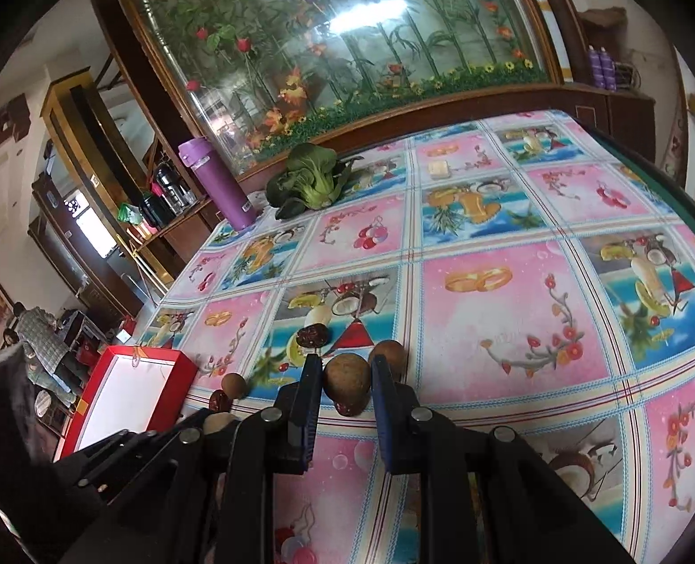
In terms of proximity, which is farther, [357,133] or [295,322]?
[357,133]

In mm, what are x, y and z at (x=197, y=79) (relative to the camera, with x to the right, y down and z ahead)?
(-806, -1104, 1011)

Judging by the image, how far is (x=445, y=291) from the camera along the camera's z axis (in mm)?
200

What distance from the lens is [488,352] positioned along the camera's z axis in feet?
0.494

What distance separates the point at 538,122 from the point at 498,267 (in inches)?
14.71

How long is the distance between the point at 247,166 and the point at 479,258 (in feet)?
4.823

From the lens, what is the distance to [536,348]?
0.136 meters

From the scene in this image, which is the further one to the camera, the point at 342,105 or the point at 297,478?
the point at 342,105

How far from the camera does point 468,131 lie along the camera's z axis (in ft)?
1.321

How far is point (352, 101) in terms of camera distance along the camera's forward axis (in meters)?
1.097

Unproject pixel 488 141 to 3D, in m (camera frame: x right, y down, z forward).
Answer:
(0.227, -0.229, 0.359)

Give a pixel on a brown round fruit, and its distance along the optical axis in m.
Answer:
[346, 382], 0.111 m

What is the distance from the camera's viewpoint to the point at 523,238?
0.202 m

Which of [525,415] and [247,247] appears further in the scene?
[247,247]

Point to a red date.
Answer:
(349, 408)

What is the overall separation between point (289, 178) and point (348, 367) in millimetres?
339

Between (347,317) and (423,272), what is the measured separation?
0.074 m

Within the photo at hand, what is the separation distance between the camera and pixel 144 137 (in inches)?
143.31

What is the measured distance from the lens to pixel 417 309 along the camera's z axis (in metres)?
0.200
